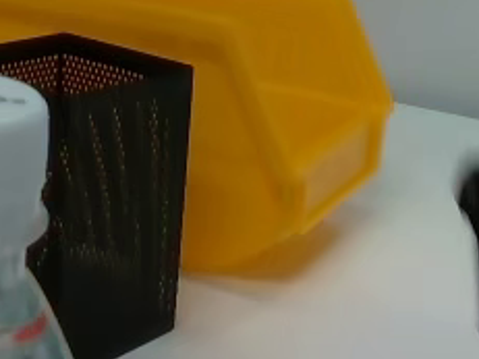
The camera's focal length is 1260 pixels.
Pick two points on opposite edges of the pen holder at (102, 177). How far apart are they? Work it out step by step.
Real size: about 12.3 cm
Edges: (83, 38), (147, 340)
Size in pixels = sqrt((147 - 83)^2 + (340 - 38)^2) = 309 px
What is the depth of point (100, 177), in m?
0.45
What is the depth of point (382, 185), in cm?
70.5
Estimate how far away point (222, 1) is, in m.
0.66
